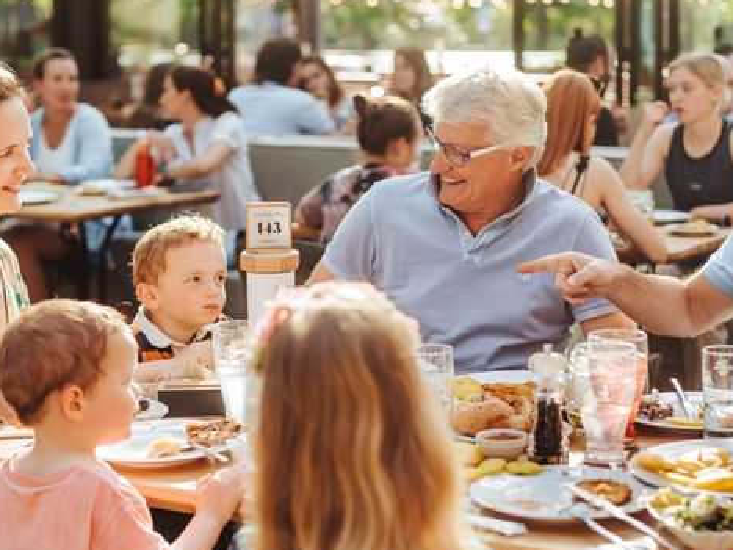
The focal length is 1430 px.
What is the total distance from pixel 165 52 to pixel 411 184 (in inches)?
480

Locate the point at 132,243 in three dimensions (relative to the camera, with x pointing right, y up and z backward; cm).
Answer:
(-107, 14, -663)

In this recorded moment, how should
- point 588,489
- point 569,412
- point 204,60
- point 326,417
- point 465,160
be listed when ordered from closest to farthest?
point 326,417
point 588,489
point 569,412
point 465,160
point 204,60

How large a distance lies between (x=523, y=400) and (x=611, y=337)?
0.72 ft

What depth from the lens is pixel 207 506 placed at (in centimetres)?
201

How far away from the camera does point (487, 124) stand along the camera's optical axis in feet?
9.47

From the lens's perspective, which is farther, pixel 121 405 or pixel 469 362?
pixel 469 362

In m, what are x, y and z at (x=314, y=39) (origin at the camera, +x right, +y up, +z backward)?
(-0.58, 2.63, -16.18)

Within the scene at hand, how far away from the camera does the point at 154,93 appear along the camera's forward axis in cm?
829

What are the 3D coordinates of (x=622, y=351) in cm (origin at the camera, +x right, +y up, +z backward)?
(38, -11, -211)

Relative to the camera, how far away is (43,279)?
22.8 ft

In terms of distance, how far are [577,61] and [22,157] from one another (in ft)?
18.3

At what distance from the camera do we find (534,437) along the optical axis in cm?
211

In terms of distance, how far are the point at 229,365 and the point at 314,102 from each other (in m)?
6.45

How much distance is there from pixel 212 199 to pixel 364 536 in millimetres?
5199

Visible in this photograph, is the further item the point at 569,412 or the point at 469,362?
the point at 469,362

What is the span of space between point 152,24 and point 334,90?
446 centimetres

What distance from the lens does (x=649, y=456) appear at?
79.7 inches

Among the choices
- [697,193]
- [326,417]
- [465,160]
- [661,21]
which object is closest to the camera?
[326,417]

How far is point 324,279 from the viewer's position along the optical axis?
313 cm

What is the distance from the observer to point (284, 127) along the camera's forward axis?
8471mm

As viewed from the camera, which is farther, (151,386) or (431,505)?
(151,386)

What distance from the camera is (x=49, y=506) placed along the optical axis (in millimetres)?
1930
